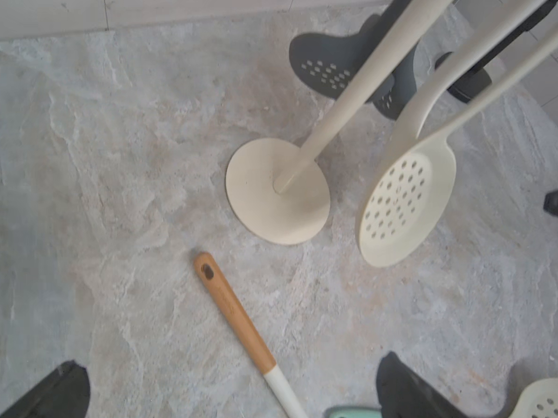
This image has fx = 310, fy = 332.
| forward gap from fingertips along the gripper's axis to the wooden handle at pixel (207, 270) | 7.4in |
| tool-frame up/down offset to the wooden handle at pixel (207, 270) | 4.6in down |
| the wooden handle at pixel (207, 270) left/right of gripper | Left |
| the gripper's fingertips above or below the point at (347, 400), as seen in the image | Above |
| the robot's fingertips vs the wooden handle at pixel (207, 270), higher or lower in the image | Lower |
